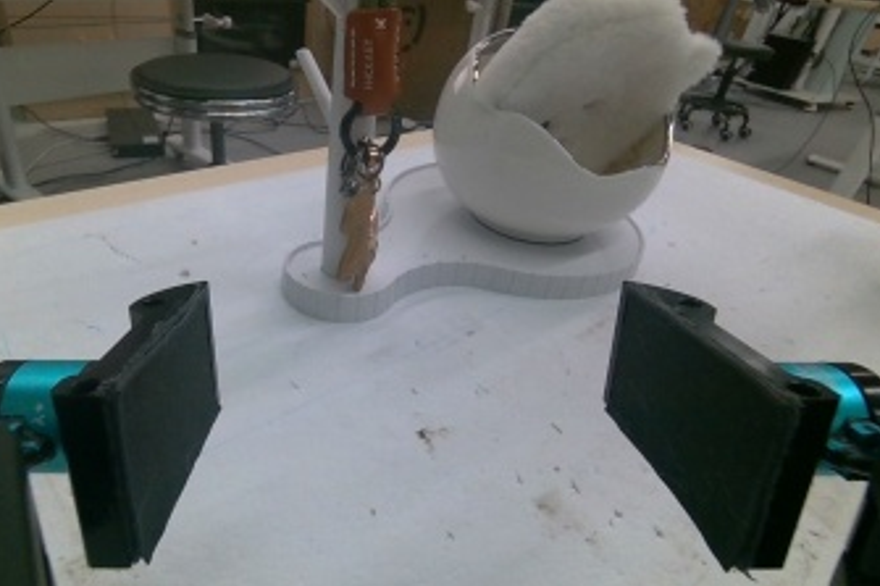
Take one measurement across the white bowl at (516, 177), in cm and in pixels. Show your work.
Physical size: about 12.4 cm
Edges: (442, 97), (637, 205)
Size in the image = sqrt((637 - 442)^2 + (205 - 97)^2) = 223 px
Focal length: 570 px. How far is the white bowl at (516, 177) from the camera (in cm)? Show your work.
Depth = focal length * physical size / size in the image = 570 * 12.4 / 223 = 31.7 cm
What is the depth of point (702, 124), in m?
3.327
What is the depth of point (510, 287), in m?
0.317
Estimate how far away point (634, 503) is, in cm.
20.8
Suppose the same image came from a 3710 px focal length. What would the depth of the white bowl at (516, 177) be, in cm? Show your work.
Depth = focal length * physical size / size in the image = 3710 * 12.4 / 223 = 206.3 cm
